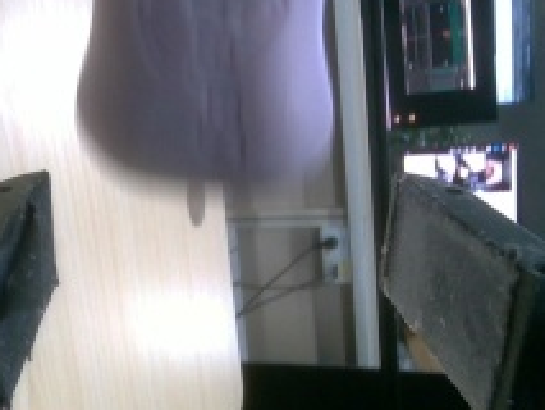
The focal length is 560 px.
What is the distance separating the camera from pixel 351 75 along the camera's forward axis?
1696 mm

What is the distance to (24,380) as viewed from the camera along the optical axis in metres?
0.249

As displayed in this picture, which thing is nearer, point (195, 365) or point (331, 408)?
point (195, 365)

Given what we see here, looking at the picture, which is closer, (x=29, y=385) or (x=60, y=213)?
(x=29, y=385)

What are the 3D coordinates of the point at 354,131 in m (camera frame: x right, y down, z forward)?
(0.240, -0.225, 1.769)

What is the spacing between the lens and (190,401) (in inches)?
18.77

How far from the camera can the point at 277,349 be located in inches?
81.72

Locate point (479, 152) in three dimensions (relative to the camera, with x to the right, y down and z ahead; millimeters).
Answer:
(732, -195, 2176)

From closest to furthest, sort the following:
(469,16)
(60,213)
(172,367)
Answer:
(60,213) → (172,367) → (469,16)

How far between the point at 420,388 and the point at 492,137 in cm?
111.0

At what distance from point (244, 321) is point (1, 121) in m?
1.900

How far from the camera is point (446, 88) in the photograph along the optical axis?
2267 millimetres

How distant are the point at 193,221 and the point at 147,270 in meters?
0.107

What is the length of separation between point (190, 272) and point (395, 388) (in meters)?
1.199

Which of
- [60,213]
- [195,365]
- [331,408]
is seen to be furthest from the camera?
[331,408]

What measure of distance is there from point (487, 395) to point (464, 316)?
0.41 inches

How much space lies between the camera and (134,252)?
0.373 meters

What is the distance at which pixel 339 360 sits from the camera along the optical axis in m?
2.047

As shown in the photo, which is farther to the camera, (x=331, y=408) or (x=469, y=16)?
(x=469, y=16)

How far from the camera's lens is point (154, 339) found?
15.98 inches

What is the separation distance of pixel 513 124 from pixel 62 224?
2.747 m

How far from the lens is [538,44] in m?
2.679

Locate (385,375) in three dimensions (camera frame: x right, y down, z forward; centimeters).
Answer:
(28.4, 44.6, 157.1)
